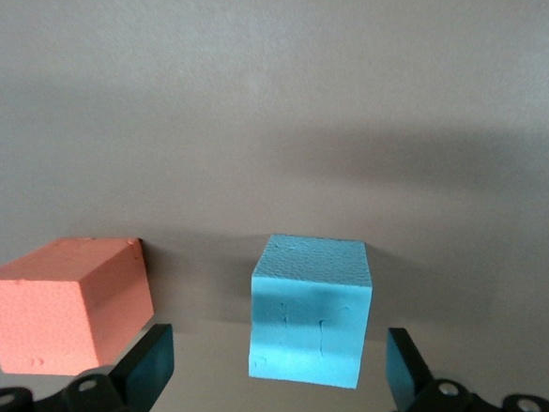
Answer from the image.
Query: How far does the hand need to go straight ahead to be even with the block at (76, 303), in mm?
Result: About 22 millimetres.
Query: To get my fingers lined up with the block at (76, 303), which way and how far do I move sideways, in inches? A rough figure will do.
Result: I'd say 4 inches to the left.
